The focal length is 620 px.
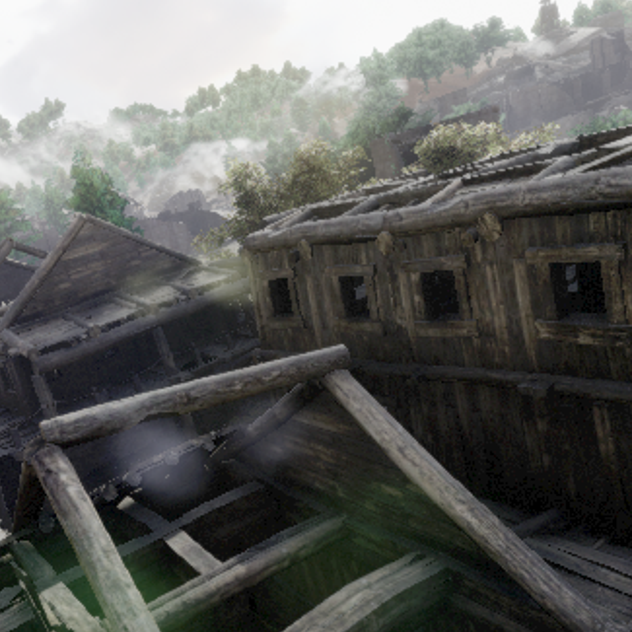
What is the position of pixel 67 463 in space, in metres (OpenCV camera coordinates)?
(-3.27, 1.95, 7.63)

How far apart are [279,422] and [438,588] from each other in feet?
13.4

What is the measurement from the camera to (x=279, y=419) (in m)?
11.6

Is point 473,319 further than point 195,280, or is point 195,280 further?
point 195,280

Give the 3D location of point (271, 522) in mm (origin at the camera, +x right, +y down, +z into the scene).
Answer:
(-934, 4129, 12221)

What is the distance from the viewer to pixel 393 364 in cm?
1285

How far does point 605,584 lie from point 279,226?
34.1 feet

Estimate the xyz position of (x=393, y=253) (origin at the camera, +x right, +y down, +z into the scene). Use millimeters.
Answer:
(1335, -1116, 12154)

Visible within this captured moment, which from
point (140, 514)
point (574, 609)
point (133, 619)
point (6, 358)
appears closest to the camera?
point (133, 619)

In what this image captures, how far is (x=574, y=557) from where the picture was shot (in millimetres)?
9399

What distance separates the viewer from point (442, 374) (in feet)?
39.0

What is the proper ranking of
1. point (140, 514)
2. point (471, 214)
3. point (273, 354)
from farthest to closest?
point (273, 354) → point (140, 514) → point (471, 214)

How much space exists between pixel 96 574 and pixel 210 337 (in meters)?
19.0

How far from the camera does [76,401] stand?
2090cm

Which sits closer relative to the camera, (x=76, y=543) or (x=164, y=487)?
(x=76, y=543)

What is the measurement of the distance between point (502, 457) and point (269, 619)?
7424 mm

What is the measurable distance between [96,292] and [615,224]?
17.7m

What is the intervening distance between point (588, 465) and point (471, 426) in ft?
6.44

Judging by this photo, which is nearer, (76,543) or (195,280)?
(76,543)

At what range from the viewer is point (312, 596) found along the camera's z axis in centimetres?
1286

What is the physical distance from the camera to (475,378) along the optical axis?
1140 cm

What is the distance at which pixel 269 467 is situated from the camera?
12420 millimetres

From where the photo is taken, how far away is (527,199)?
32.6 feet
